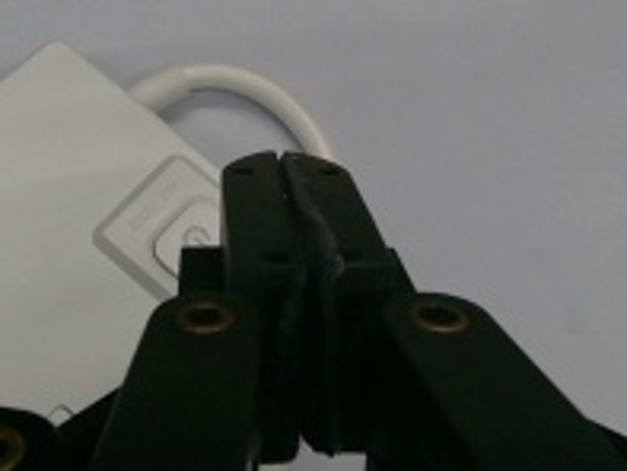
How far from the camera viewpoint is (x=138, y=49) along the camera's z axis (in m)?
0.194

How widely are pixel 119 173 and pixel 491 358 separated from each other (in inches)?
4.13

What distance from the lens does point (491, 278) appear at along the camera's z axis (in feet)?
0.637

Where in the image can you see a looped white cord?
(240, 84)

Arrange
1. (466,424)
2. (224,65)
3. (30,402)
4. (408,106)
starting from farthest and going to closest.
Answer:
1. (408,106)
2. (224,65)
3. (30,402)
4. (466,424)

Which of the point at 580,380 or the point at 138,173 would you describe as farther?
the point at 580,380

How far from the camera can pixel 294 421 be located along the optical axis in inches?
3.50

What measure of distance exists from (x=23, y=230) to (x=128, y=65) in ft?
0.224

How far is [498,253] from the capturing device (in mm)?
198

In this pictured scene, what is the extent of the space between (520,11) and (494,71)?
2.8 centimetres

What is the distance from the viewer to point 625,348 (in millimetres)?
196

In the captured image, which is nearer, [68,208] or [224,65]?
[68,208]

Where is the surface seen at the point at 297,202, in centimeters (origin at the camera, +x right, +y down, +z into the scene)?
(-0.3, -0.5, 10.2)

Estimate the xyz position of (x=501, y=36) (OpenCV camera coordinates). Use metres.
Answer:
(0.059, -0.064, 0.227)

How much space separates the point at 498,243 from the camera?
0.199m

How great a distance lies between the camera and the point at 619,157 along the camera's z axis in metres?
0.220

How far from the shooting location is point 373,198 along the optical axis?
0.637ft
